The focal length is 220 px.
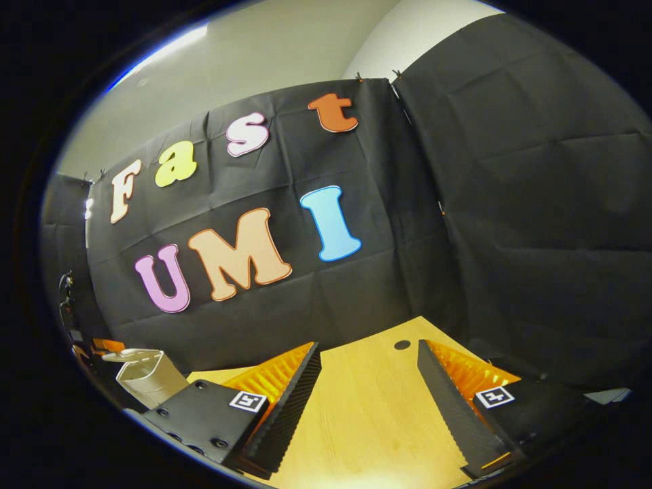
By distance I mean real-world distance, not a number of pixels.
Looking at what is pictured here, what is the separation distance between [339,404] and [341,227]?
0.739m

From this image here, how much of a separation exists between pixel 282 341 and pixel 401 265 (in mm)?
655

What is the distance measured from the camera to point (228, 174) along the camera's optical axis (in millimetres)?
902

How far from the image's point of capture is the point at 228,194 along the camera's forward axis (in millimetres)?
887

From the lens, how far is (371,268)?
916 millimetres

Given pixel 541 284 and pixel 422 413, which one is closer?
pixel 422 413

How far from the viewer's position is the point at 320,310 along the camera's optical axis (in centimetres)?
90.1

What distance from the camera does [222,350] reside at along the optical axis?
0.850 m

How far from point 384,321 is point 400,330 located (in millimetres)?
103

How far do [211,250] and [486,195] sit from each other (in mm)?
1141

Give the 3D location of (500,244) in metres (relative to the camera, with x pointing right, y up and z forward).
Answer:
(0.681, 0.021, 0.687)

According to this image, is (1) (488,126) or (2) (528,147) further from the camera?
(1) (488,126)

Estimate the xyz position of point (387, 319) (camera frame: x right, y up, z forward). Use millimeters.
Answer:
(269, -378, 920)

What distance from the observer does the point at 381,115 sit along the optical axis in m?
0.929

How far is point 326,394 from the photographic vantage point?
1.779 feet

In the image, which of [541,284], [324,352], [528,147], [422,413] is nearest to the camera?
[422,413]

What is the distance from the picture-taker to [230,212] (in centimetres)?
88.1

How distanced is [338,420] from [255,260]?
0.724m

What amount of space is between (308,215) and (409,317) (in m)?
0.690

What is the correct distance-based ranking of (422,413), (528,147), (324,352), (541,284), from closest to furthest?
(422,413), (528,147), (541,284), (324,352)

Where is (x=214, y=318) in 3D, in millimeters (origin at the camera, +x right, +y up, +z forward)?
(-510, -346, 853)

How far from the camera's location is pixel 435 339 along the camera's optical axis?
2.126 ft
